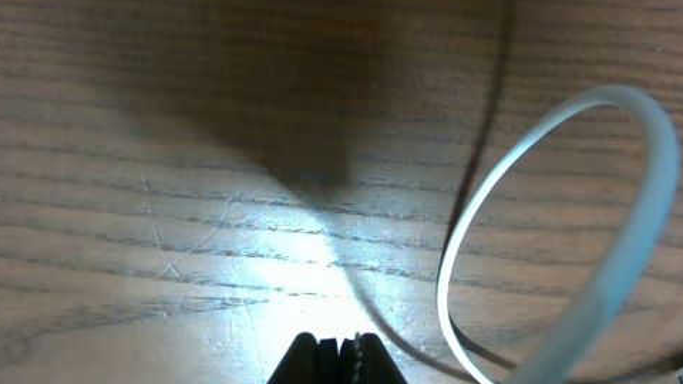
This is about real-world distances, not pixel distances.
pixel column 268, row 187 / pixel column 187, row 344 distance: 57 mm.
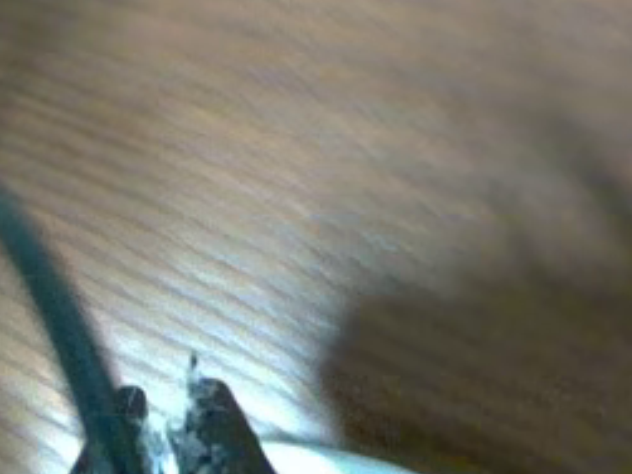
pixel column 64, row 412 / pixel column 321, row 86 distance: 69 mm.
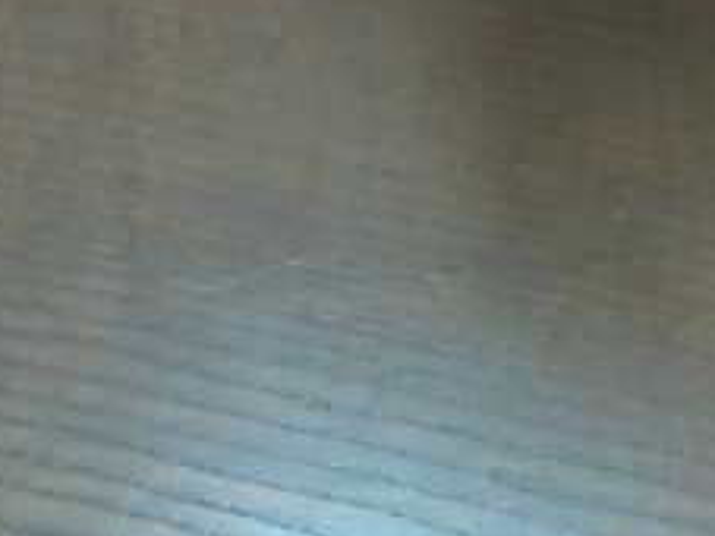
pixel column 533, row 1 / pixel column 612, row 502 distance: 118 mm.
